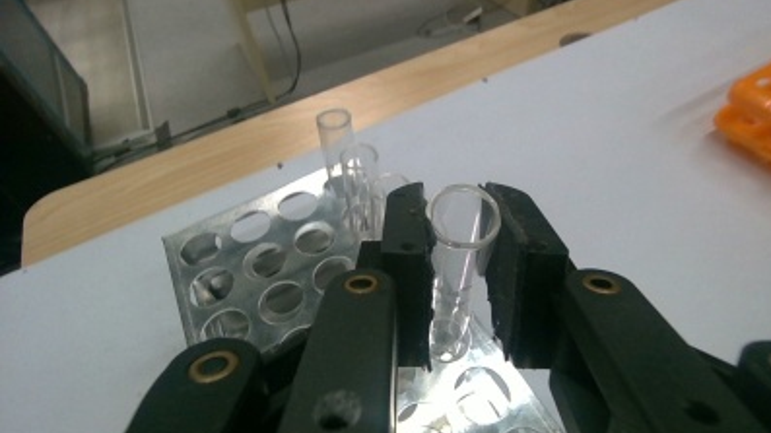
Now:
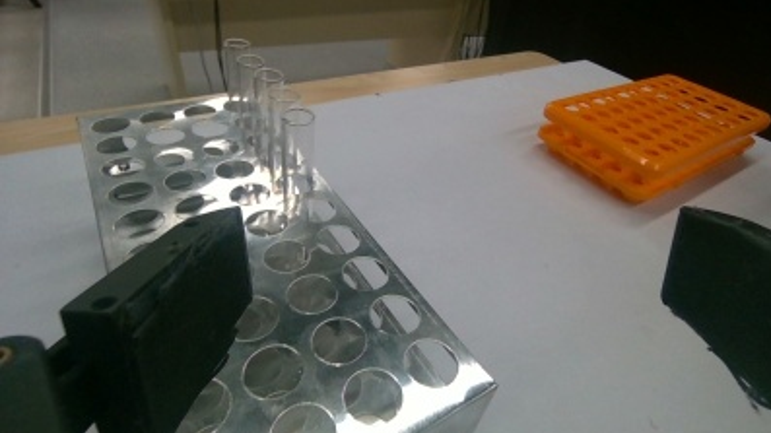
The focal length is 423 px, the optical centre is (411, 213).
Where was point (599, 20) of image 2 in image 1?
out of view
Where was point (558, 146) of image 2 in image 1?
[750, 142]
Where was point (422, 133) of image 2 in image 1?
[551, 134]
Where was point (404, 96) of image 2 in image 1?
[518, 76]
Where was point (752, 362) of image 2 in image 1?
on the gripper
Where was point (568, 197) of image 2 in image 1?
out of view
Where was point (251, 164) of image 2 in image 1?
hidden
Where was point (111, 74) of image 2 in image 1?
[188, 41]
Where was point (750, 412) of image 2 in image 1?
out of view
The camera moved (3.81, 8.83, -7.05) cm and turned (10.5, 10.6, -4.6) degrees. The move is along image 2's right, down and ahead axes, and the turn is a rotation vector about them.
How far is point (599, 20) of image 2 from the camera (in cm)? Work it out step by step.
Same point in image 1: out of view, so can't triangulate
Depth by eye ≈ 128.5 cm
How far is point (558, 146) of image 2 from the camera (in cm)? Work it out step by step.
Same point in image 1: (750, 142)
Lens distortion: small
Corrected for the turn = (750, 142) rotated by (-10.5, -10.6, 4.6) degrees = (636, 245)
Shift in y = 245 - 146 = 99 px
Pixels from centre = 245 - 213 = 32 px
Depth = (focal length · move down - pixels from centre · move ahead) / shift = (423 · 8.83 - 32 · (-7.05)) / 99 = (3735.09 - (-225.6)) / 99 = 3960.69 / 99 = 40.0 cm
